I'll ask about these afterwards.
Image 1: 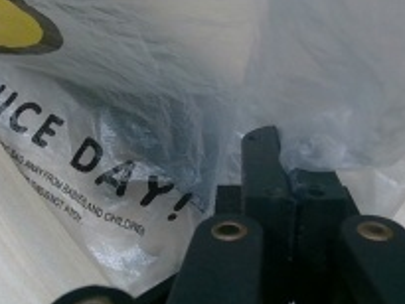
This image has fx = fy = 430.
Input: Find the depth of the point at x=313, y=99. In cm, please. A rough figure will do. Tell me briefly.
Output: 16 cm from the camera.
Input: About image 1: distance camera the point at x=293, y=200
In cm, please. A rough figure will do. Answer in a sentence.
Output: That's 8 cm.
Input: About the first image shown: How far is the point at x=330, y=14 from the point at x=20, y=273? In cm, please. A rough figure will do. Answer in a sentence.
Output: I'd say 18 cm.
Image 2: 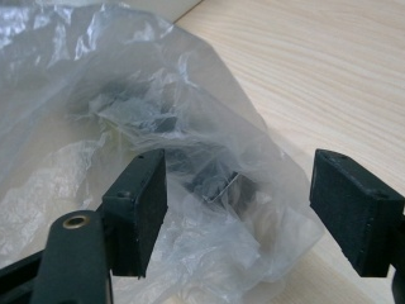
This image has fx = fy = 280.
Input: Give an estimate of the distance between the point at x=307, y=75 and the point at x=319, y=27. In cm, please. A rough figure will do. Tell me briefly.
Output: Roughly 8 cm.
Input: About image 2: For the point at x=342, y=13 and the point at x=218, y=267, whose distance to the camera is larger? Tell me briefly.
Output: The point at x=342, y=13.
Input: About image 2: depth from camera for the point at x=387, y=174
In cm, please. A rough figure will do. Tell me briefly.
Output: Approximately 20 cm.
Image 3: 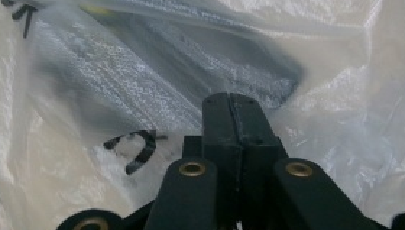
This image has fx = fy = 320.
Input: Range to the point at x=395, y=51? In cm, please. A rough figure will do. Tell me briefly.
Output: Looks like 22 cm.
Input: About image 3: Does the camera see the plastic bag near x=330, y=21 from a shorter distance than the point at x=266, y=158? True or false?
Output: false
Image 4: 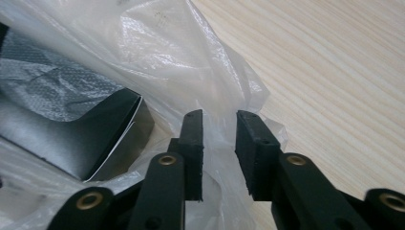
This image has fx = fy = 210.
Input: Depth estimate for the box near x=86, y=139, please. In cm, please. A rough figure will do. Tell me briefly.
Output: Looks like 10 cm.
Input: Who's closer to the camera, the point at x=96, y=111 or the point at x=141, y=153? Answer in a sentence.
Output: It's the point at x=96, y=111.
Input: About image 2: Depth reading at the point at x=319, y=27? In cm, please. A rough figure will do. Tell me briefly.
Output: Depth: 31 cm.
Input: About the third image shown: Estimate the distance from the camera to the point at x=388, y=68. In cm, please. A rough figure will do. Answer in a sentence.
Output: The point at x=388, y=68 sits about 21 cm away.
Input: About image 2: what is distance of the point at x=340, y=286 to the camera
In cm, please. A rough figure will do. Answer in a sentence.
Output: The camera is 17 cm from the point at x=340, y=286.
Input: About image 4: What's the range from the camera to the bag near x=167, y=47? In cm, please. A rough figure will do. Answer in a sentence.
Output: The camera is 19 cm from the bag near x=167, y=47.
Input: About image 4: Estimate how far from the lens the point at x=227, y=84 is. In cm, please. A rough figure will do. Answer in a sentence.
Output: That's 18 cm.
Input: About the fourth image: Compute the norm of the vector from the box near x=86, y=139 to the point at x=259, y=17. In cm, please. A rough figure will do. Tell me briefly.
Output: ~18 cm
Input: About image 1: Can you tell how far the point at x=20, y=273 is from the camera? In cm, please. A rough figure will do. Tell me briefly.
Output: Close to 21 cm.
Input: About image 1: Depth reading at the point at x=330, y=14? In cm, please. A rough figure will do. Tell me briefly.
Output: Around 14 cm.
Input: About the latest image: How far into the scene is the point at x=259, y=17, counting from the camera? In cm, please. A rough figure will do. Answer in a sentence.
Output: It's roughly 20 cm from the lens.
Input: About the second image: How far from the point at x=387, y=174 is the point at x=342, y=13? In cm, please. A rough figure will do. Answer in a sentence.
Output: They're about 22 cm apart.
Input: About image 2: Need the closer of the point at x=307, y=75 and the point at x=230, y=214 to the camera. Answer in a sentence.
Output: The point at x=230, y=214 is nearer the lens.
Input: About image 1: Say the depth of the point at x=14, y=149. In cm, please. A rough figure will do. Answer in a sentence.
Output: It's roughly 18 cm from the lens.
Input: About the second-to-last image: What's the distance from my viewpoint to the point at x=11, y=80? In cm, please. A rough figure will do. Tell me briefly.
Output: Depth: 19 cm.
